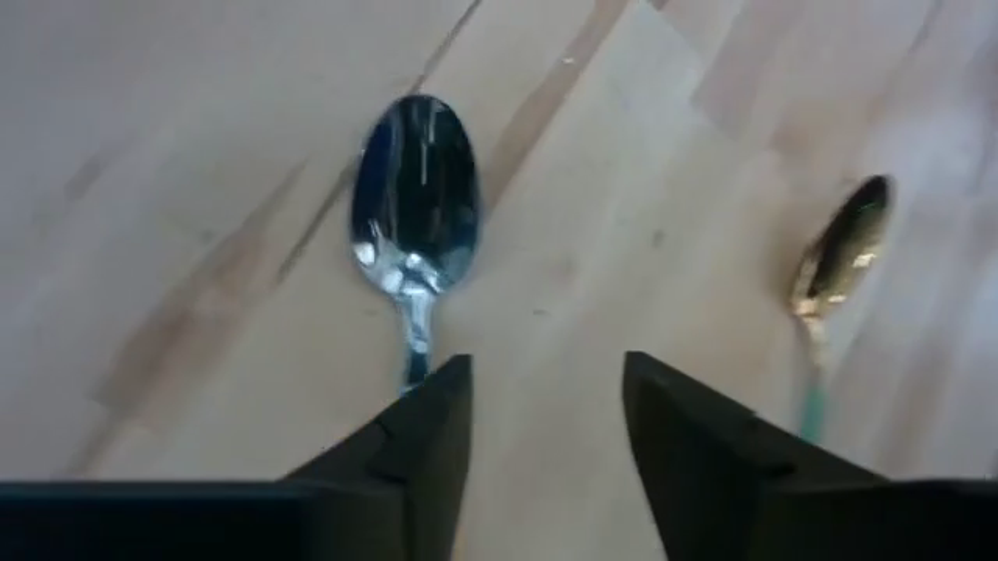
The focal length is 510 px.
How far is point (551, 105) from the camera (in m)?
0.184
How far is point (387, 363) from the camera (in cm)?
16.4
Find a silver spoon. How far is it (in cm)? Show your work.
Location: (417, 200)
Opposite edges: (353, 243), (476, 243)
Size in the image = 476 - 353 = 123 px
Real size ≈ 3.6 cm
Distance from the camera = focal length * real size / size in the image = 510 * 3.6 / 123 = 14.9 cm
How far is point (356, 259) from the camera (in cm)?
16.0
